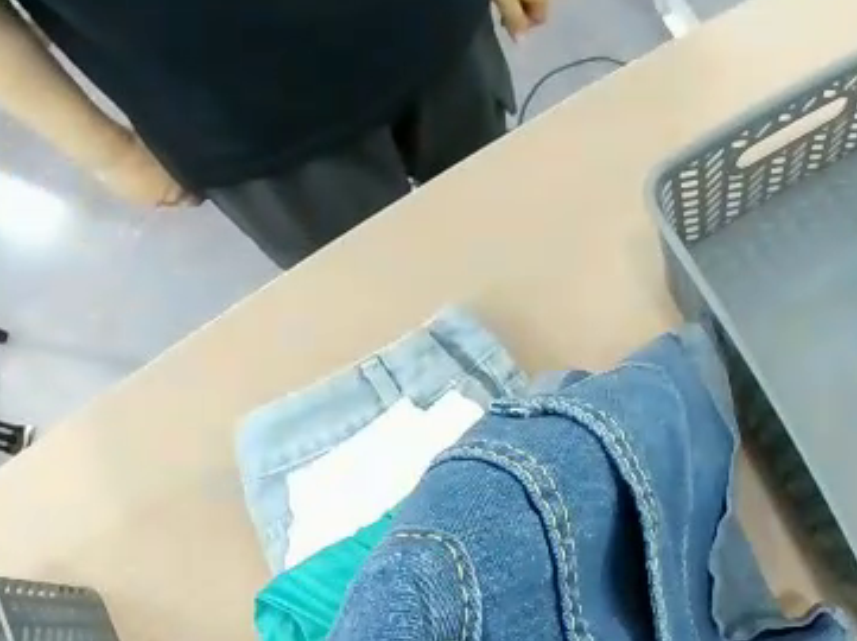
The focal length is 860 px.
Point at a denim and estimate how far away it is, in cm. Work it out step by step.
Position in the image: (452, 354)
Endpoints: (248, 504), (484, 328)
Span in the image = √((484 − 248)² + (504 − 328)²) = 294 px
True span ≈ 18.7 cm
Distance = focal length × true span ÷ span in the image = 860 × 18.7 ÷ 294 = 54.7 cm
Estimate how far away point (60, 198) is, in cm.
183.7
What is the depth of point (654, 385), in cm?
28.9
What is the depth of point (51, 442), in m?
0.646
